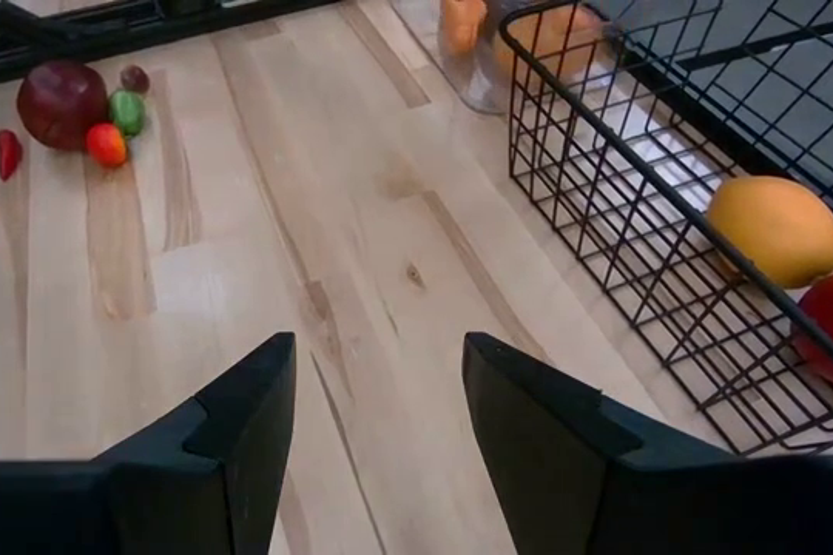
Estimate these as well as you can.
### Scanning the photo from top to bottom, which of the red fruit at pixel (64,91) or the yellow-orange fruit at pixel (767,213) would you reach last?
the yellow-orange fruit

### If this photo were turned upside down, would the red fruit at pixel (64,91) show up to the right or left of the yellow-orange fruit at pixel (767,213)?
right

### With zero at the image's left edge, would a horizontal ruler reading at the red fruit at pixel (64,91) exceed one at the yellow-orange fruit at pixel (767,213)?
no

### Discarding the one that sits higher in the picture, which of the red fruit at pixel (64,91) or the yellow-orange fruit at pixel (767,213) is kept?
the yellow-orange fruit

